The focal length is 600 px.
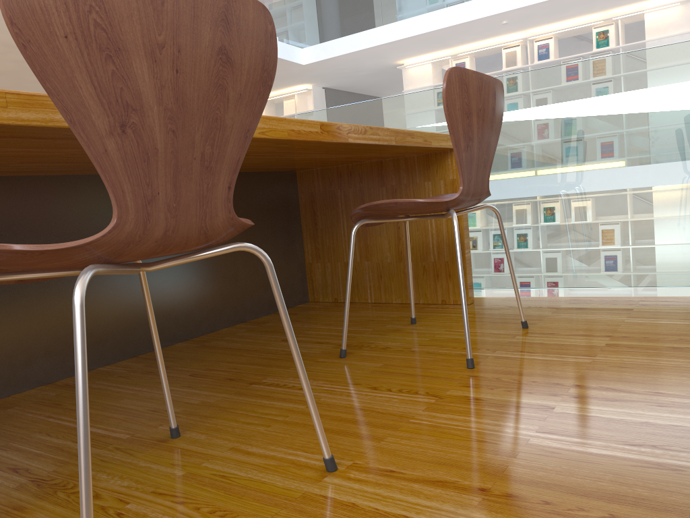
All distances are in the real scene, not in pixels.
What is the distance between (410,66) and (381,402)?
8032mm

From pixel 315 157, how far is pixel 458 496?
1.28m

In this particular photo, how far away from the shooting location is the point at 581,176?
2.03 m

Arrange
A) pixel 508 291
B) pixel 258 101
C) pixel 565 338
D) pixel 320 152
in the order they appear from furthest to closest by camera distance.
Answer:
pixel 508 291, pixel 320 152, pixel 565 338, pixel 258 101

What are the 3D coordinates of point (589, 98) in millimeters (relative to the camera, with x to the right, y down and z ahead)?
(815, -532, 1988)

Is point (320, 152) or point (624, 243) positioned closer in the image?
point (320, 152)

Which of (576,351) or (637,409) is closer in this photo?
(637,409)

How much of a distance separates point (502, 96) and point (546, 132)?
1.70ft

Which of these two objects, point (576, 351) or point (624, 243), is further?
point (624, 243)

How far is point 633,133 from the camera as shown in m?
1.94

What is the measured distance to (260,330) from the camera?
2.06 metres

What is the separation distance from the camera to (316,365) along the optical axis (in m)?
1.54

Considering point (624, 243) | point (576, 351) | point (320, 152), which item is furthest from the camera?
point (624, 243)

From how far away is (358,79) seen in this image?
31.5 ft

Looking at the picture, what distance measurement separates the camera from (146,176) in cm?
69

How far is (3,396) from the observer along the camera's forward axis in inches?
59.3

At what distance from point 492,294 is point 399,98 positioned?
5.32 meters

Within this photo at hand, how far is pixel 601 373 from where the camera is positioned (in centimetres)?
126

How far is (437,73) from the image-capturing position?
8635 millimetres

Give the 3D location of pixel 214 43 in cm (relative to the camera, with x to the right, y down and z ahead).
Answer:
(-16, -27, 74)

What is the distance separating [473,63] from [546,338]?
7.43 m

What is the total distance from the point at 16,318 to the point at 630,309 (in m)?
1.74

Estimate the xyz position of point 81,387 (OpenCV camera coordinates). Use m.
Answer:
(-0.27, 0.13, 0.61)
